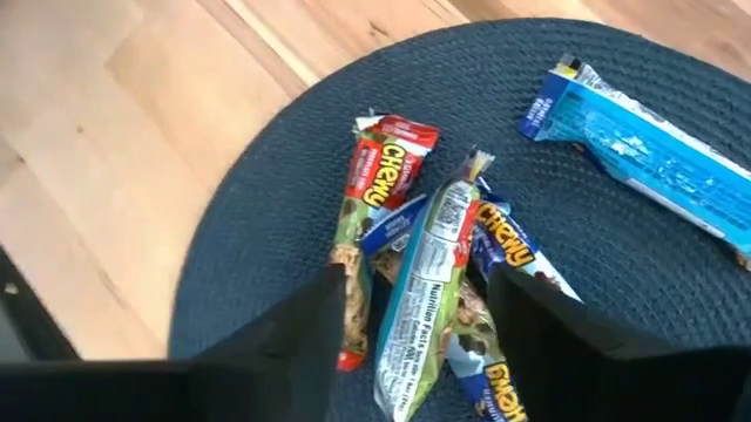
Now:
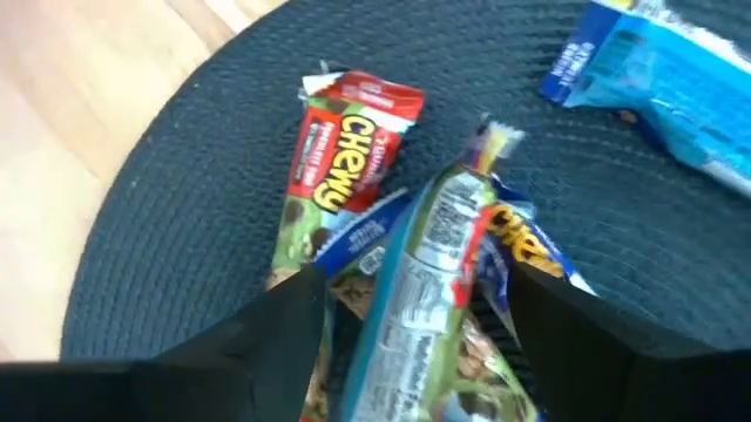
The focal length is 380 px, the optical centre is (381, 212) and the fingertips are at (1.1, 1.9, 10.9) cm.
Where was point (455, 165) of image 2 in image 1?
[455, 177]
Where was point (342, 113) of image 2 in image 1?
[383, 142]
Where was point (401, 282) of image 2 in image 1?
[421, 249]
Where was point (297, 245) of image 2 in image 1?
[352, 228]
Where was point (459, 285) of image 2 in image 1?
[458, 252]
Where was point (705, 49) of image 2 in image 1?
[620, 106]
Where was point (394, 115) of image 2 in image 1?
[418, 144]
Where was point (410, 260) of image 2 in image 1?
[426, 235]
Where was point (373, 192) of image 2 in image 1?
[403, 196]
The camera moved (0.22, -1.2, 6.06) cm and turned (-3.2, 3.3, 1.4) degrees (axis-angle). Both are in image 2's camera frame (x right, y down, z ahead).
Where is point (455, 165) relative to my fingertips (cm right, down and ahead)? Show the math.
Match in image 1: (455, 177)
Lens distortion: small
Without the rotation = (455, 177) rotated by (3.2, -3.3, -1.4) degrees = (432, 154)
Parallax in x = 432 − 455 = -23 px
Pixels from centre = 432 − 381 = 51 px
Depth = (focal length × move right − pixels from centre × move ahead) / parallax = (380 × 0.22 − 51 × 6.06) / (-23) = (83.6 − 309.06) / (-23) = -225.46 / (-23) = 9.8 cm
Right of the camera = (x − centre x) × depth / focal length = (455 − 381) × 9.8 / 380 = 1.9 cm
Down from the camera = (y − centre y) × depth / focal length = (165 − 212) × 9.8 / 380 = -1.2 cm
From the fingertips = (right, down, depth) − fingertips = (1.9, -1.2, 9.8) − (1.1, 1.9, 10.9) = (0.8, -3.1, -1.1) cm
Between the fingers? no
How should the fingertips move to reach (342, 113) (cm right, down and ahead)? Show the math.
Match in image 1: (383, 142)
Lens distortion: small, but the point shifts too little to triangulate reliably
Depth by eye ≈ 12.8 cm
Right of the camera = (x − centre x) × depth / focal length = (342 − 381) × 12.8 / 380 = -1.3 cm
Down from the camera = (y − centre y) × depth / focal length = (113 − 212) × 12.8 / 380 = -3.3 cm
From the fingertips = (right, down, depth) − fingertips = (-1.3, -3.3, 12.8) − (1.1, 1.9, 10.9) = (-2.4, -5.2, 1.9) cm
Between the fingers? no
